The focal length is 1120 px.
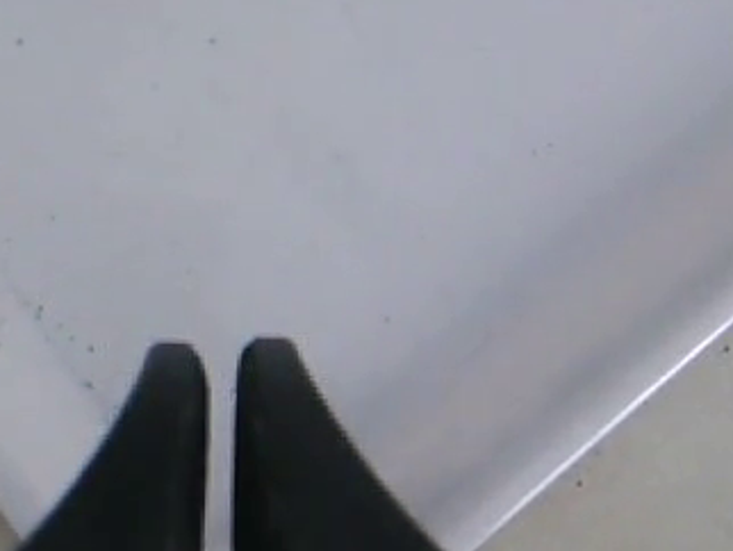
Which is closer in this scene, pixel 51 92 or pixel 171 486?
pixel 171 486

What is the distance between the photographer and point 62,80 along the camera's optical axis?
0.180m

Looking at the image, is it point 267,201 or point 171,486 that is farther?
point 267,201

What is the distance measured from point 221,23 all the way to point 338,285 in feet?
0.158

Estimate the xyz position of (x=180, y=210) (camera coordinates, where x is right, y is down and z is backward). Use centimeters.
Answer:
(-3.1, -1.0, -18.4)

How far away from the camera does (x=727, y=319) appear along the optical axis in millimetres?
197

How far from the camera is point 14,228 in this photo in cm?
17.9

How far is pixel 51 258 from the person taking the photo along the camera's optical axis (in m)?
0.180

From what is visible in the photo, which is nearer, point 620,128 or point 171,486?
point 171,486

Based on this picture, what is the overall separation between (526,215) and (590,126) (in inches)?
0.76

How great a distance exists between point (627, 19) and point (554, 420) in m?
0.070

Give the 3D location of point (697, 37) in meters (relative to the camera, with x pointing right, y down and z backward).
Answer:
(0.058, -0.042, -0.202)

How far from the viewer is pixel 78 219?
0.181 meters

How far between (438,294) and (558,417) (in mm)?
27

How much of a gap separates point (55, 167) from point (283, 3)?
0.048 metres

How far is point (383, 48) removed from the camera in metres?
0.191

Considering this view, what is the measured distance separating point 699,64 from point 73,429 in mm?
123

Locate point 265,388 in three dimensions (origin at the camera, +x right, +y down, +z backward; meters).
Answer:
(-0.009, 0.010, -0.106)

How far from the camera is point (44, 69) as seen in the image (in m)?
0.180

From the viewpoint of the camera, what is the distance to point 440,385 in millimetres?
192

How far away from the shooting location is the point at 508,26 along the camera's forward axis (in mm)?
196
